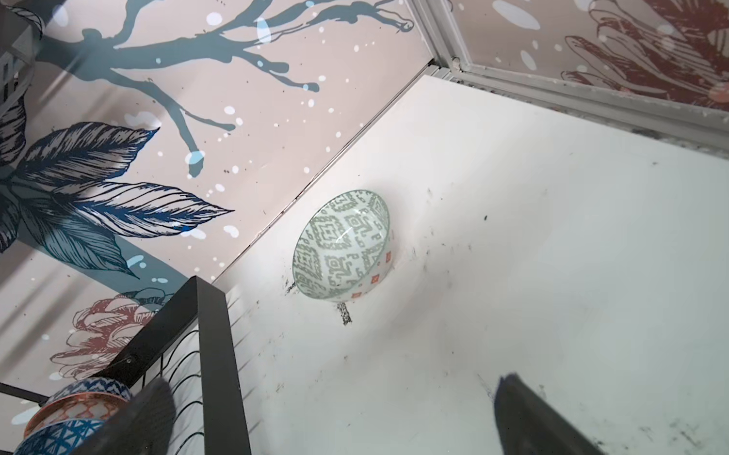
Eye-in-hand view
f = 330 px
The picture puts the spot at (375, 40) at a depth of 50 cm.
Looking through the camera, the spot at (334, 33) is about 47 cm away.
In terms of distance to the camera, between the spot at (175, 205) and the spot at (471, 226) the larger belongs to the spot at (175, 205).
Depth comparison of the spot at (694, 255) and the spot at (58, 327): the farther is the spot at (58, 327).
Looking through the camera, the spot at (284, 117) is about 50 cm away.
